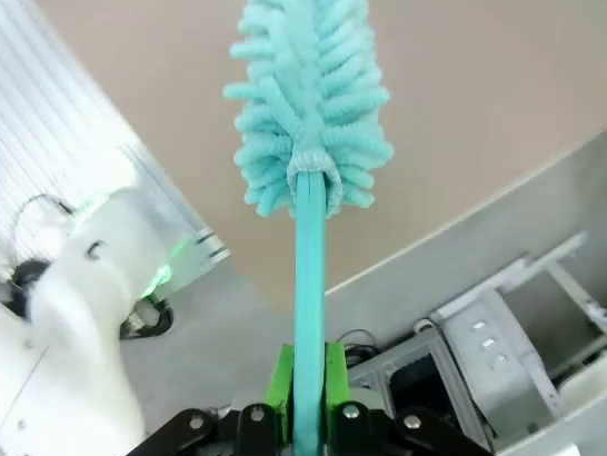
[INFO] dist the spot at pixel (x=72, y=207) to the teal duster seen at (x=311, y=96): 55 cm
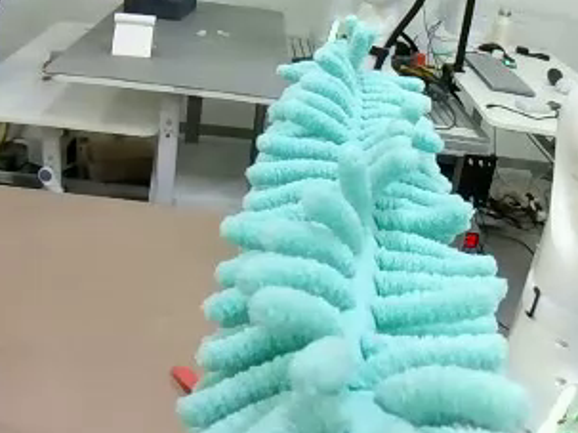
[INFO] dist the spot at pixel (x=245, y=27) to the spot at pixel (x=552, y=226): 170 cm
